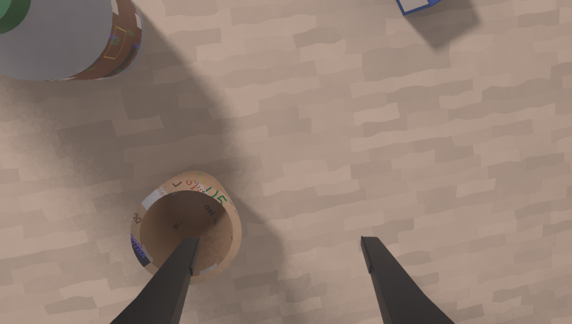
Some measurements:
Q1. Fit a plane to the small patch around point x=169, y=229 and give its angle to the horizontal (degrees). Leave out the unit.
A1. 82

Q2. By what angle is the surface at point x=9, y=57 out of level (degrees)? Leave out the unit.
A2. 60

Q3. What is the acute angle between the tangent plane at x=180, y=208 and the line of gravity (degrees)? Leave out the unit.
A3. 90

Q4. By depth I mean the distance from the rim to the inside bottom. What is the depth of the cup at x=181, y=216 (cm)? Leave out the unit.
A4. 6

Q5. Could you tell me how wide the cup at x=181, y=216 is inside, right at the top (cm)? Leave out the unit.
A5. 5

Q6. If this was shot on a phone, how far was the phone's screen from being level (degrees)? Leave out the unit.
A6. 14

